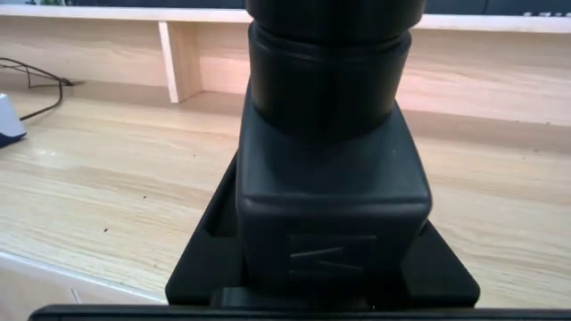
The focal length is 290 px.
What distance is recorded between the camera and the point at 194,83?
0.625 metres

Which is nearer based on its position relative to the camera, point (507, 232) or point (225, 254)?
point (225, 254)

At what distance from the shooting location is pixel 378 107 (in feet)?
0.210

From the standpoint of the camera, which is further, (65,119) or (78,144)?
(65,119)

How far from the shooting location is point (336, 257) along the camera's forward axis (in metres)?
0.066

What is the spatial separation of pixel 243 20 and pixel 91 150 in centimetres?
30.1

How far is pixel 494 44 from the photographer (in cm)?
44.4

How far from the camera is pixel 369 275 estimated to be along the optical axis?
71mm

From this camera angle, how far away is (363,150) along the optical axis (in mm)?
65

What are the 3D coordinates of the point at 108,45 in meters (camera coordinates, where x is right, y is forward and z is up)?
(-0.416, 0.686, 0.279)

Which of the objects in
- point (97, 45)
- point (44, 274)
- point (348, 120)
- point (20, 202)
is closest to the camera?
point (348, 120)

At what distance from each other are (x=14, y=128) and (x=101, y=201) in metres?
0.263

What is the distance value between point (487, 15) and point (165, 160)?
0.476 m

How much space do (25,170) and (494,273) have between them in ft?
1.642

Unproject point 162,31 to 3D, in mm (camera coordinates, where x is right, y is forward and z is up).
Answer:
(-223, 532, 240)

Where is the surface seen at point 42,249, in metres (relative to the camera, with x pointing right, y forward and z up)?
(-0.203, 0.245, -0.072)

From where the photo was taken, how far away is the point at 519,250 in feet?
0.804

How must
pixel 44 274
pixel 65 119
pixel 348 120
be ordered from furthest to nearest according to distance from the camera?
pixel 65 119, pixel 44 274, pixel 348 120

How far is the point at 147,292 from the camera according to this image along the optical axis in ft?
0.683

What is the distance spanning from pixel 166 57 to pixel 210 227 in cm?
55.6

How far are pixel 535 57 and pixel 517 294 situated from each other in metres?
0.403

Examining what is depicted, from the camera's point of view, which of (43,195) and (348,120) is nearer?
(348,120)

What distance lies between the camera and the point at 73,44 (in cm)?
71.5
